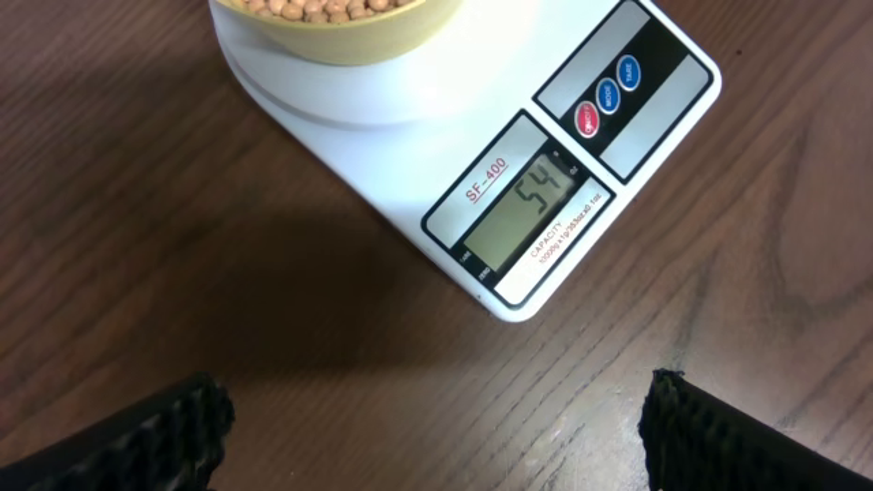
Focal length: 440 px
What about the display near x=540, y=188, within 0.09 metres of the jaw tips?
Nope.
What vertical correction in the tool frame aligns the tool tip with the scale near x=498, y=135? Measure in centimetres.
up 3.1
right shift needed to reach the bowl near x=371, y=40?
Nope.
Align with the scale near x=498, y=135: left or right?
right
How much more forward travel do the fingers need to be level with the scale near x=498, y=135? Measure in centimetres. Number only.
11.8
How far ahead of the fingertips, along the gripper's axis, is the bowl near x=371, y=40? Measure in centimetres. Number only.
9.3
